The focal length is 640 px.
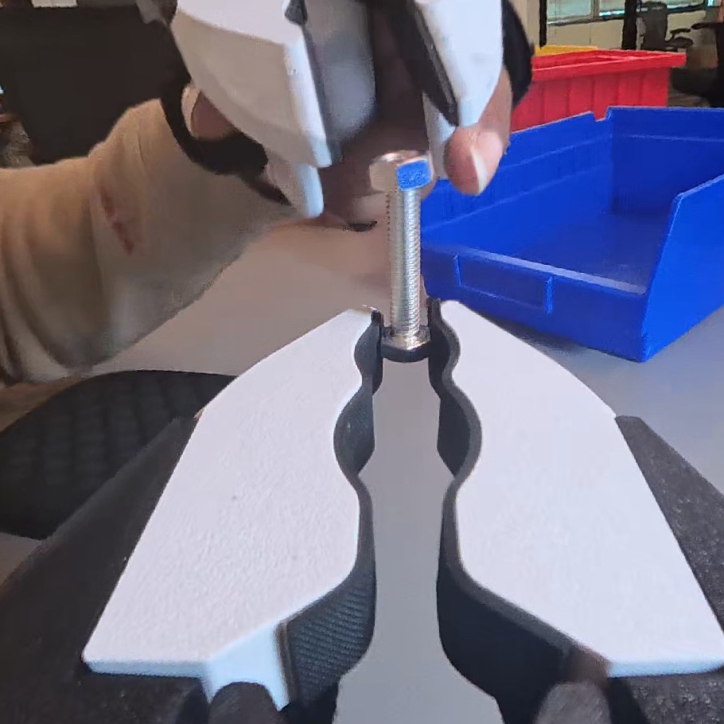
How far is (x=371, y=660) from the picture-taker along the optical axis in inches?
8.69

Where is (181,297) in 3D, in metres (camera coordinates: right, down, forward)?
(-0.094, -0.034, 0.349)

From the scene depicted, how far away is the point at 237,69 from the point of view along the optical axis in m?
0.124

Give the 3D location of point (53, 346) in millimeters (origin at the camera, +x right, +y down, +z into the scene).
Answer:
(-168, -9, 370)

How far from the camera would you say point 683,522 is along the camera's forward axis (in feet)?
0.250

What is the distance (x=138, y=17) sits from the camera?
129.1cm

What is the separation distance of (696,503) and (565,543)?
1.9 centimetres

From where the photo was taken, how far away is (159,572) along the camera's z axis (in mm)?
74

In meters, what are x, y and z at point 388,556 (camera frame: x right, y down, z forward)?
(0.012, 0.079, 0.262)

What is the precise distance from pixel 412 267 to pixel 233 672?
72mm

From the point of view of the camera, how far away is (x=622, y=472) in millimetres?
84

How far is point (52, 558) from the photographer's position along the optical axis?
0.077 metres

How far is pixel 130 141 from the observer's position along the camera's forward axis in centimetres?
29.8

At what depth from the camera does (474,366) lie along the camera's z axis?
0.106 m
